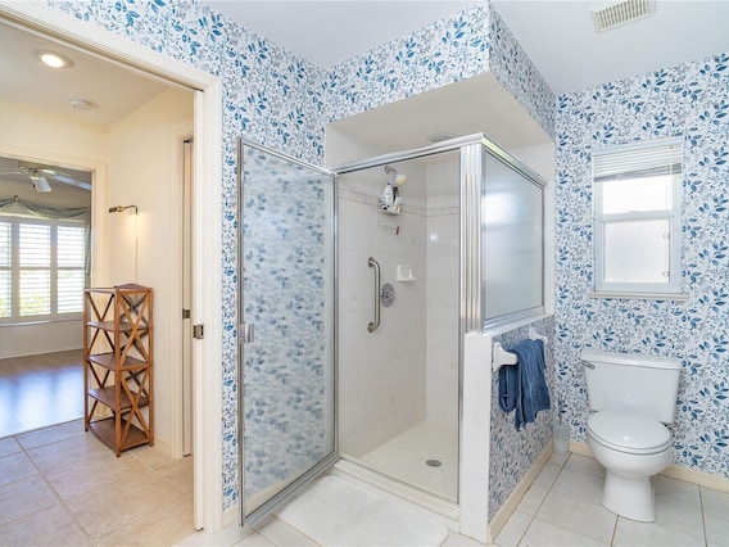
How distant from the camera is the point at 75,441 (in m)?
2.82

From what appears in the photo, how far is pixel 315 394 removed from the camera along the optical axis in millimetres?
2307

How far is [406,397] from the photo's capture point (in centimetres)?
315

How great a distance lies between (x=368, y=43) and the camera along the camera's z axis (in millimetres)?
2185

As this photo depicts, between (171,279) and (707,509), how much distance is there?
11.0 feet

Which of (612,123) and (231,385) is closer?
(231,385)

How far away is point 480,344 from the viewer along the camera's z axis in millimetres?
1875

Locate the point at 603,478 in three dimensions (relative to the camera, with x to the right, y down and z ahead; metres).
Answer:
(1.43, 1.23, 2.46)

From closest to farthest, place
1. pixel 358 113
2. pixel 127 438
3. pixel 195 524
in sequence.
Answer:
pixel 195 524
pixel 358 113
pixel 127 438

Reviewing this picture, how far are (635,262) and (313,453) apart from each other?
235cm

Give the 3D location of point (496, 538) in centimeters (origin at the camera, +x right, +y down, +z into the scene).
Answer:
(61, 123, 189)

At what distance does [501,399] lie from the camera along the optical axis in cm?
194

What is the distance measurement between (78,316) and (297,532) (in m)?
5.98

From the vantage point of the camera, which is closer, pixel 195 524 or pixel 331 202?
pixel 195 524

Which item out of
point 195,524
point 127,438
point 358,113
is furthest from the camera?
point 127,438

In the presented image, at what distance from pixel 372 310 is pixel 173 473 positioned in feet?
5.29

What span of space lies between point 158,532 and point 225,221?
4.96ft

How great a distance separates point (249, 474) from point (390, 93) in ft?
6.77

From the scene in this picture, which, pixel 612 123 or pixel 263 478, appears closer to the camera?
pixel 263 478

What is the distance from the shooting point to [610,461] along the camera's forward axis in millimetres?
2060

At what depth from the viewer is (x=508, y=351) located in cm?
199

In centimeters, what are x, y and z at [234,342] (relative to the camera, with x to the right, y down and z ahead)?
(-64, 34, 193)

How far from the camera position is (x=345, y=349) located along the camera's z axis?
2.57 meters
